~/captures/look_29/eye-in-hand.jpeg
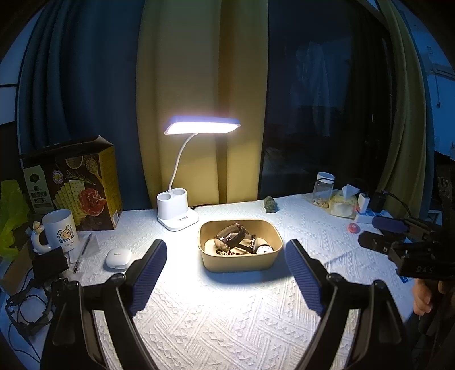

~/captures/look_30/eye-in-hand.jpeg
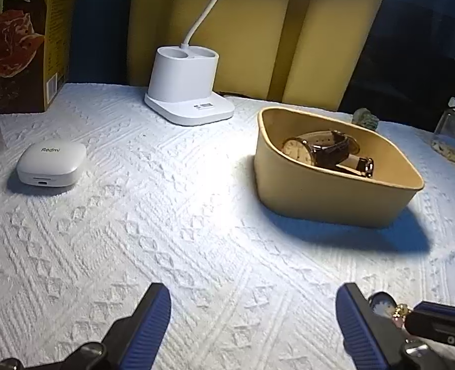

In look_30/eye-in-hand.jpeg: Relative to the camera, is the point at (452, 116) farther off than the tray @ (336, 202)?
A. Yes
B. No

A.

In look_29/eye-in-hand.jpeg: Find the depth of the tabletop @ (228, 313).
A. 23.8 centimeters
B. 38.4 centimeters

A.

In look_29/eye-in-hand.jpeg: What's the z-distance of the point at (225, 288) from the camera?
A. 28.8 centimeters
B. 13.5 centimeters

A.

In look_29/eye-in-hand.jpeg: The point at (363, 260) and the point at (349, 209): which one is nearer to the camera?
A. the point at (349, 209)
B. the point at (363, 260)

B.

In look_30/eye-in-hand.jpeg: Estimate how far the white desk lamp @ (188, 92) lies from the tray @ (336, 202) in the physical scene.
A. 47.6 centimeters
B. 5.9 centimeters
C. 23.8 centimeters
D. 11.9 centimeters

C.

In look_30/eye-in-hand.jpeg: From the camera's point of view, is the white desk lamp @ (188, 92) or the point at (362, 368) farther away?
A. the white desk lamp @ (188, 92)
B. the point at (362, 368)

A.

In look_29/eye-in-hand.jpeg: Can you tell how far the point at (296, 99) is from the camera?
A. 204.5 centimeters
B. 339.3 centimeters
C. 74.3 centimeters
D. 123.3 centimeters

C.

